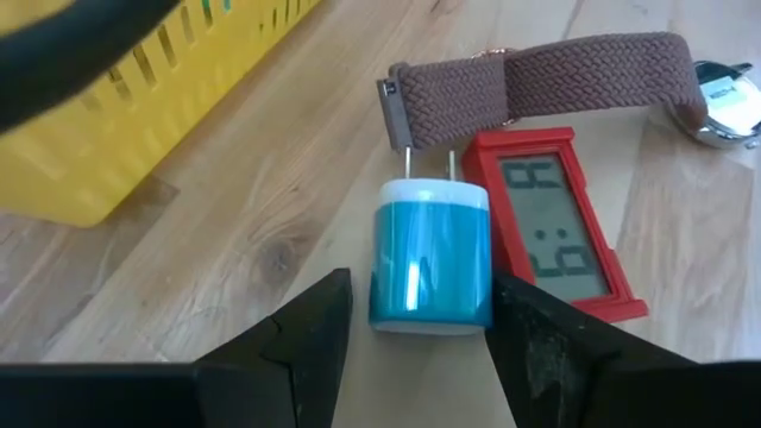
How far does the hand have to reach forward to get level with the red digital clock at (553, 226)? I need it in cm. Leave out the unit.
1.2
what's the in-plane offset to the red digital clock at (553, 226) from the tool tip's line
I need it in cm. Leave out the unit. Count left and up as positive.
(-4.1, 1.3)
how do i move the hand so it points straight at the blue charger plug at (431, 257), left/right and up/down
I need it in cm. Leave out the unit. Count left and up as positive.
(-0.1, 1.7)
